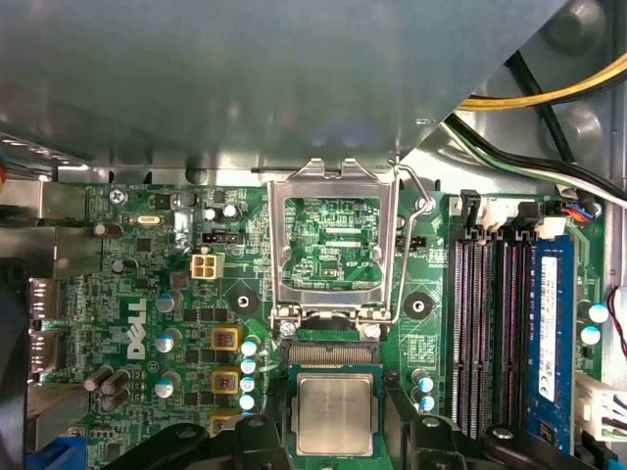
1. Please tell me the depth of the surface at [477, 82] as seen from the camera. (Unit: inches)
Around 3.0 in
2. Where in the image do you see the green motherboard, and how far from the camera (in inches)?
[148, 293], 6.6 in
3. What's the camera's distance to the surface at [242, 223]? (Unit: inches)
Around 6.6 in
